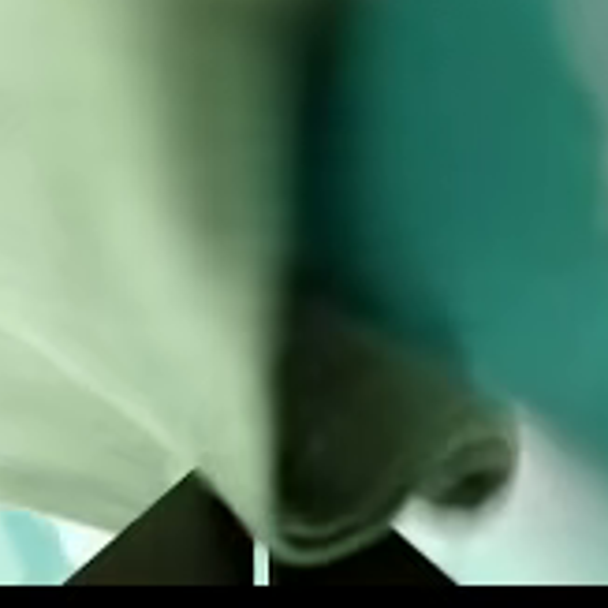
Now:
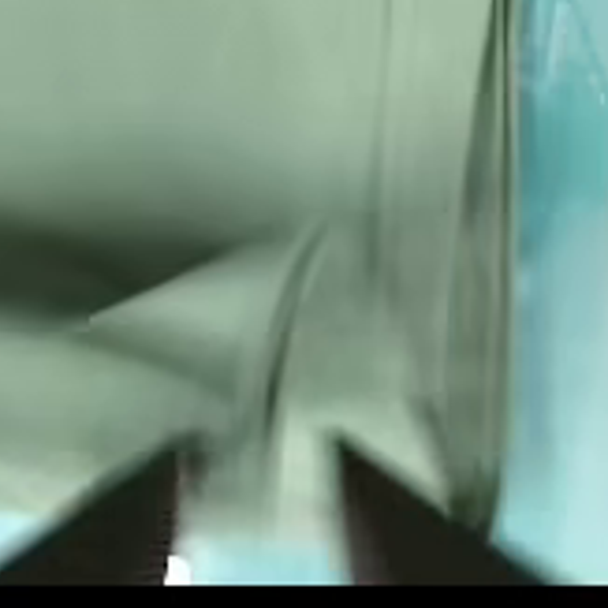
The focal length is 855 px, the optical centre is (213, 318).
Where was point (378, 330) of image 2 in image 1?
out of view
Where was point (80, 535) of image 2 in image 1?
on the gripper
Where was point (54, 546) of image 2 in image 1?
on the gripper
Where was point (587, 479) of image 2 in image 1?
out of view
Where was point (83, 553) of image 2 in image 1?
on the gripper
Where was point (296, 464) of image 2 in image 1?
out of view
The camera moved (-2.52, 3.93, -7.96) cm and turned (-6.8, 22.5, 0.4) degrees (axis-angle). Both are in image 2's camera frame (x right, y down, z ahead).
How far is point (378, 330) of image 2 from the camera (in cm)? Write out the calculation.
Same point in image 1: out of view, so can't triangulate
Depth by eye: about 23.7 cm
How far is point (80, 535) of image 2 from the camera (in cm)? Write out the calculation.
Same point in image 1: it moves with the camera, so can't triangulate
Depth by eye: about 11.9 cm
